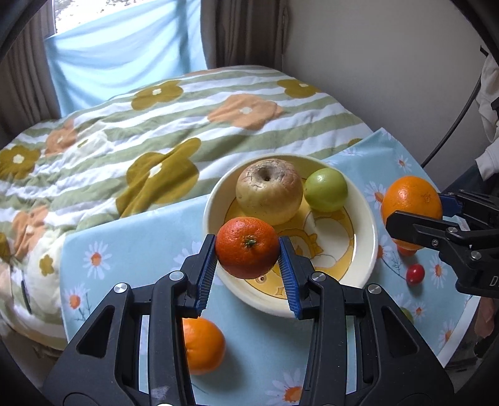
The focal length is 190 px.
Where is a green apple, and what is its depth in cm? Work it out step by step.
Location: (326, 190)
Opposite edges: (317, 170), (335, 211)
Apparent size = √((335 − 317)² + (211 − 170)²) = 45 px
True size ≈ 5.1 cm
Distance from the camera = focal length × true size ÷ apparent size = 190 × 5.1 ÷ 45 = 21.5 cm
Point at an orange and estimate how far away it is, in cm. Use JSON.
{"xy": [410, 200], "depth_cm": 9.4}
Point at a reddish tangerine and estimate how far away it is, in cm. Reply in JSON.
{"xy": [247, 247], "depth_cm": 9.8}
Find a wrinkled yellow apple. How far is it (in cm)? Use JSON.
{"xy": [270, 192], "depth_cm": 17.6}
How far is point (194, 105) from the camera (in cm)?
72.0
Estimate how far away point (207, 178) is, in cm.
49.3
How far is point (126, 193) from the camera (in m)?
0.465
